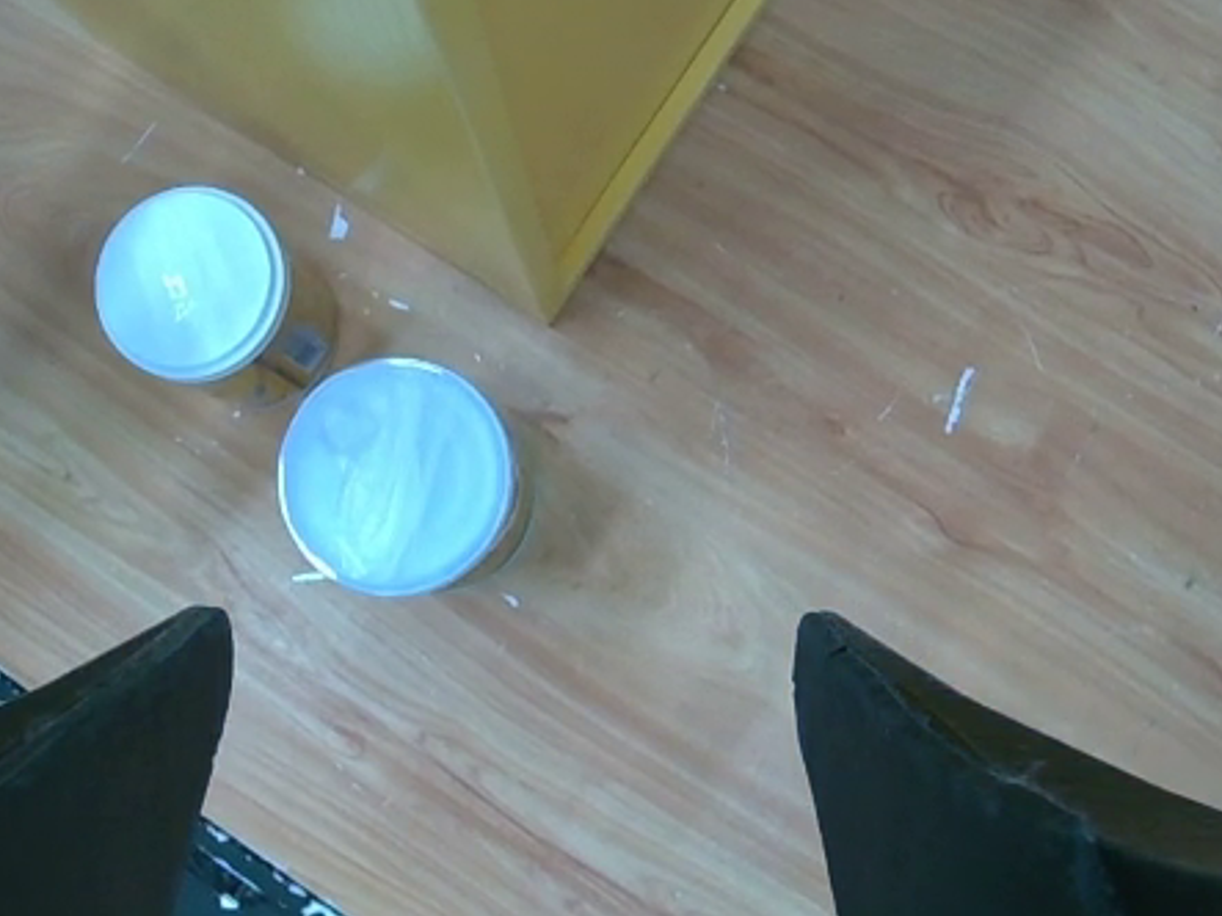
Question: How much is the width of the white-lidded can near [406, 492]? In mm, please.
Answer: about 77 mm

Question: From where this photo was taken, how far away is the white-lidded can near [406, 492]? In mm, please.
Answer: about 335 mm

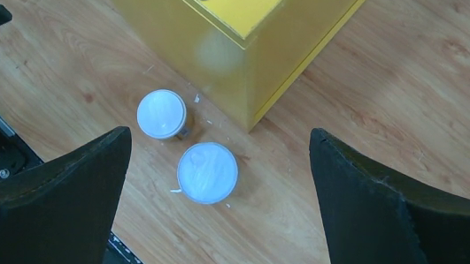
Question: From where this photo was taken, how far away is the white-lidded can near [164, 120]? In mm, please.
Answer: about 457 mm

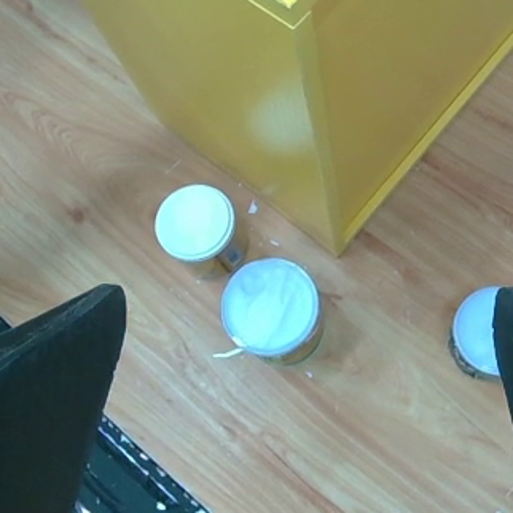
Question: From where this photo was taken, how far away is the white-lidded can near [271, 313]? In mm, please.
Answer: about 474 mm

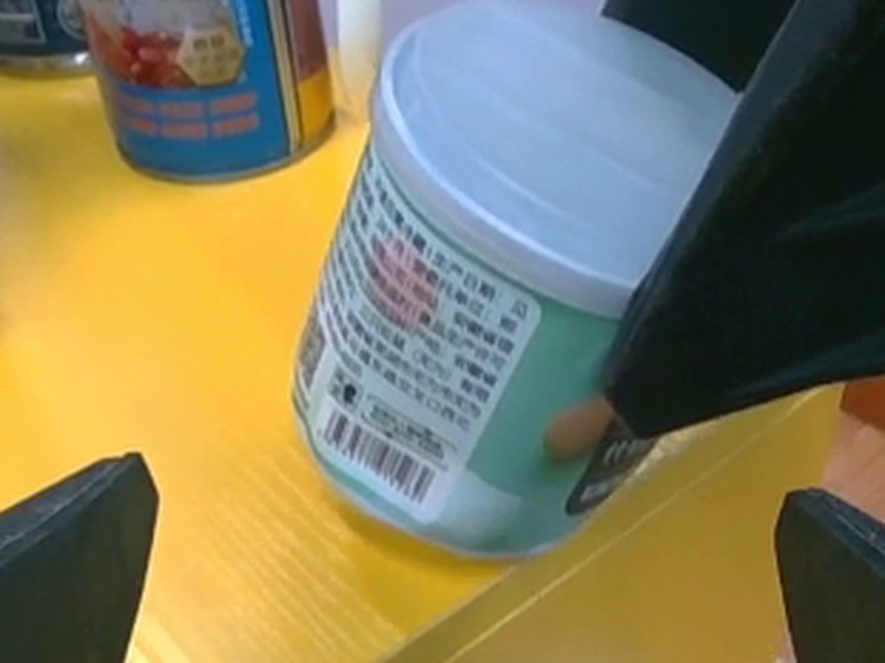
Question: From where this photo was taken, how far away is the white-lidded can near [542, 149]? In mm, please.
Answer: about 153 mm

